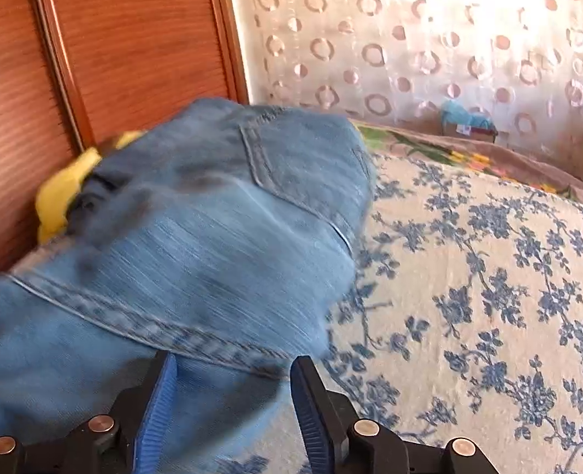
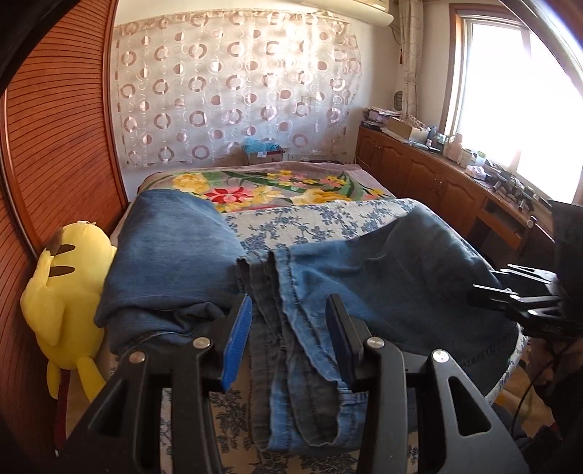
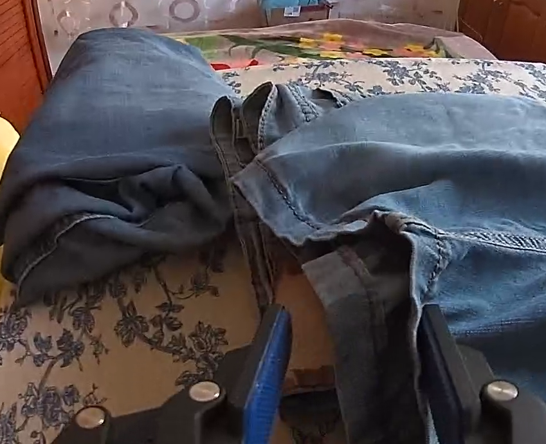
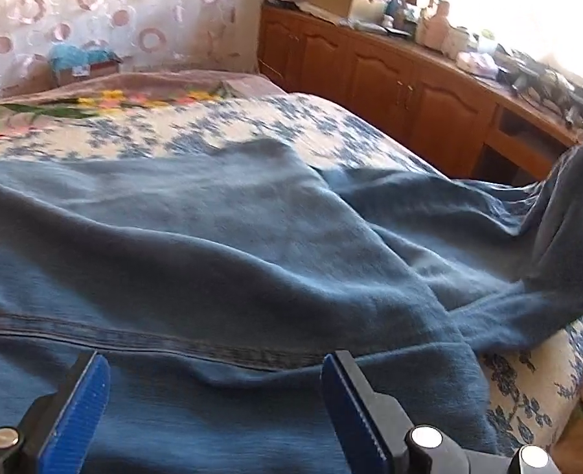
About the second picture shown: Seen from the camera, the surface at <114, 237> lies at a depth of 676 mm.
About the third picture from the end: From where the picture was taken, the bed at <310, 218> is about 424 mm away.
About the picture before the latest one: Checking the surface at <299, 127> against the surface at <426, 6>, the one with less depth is the surface at <299, 127>.
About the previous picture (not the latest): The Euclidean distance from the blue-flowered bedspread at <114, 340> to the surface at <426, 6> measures 2334 mm.
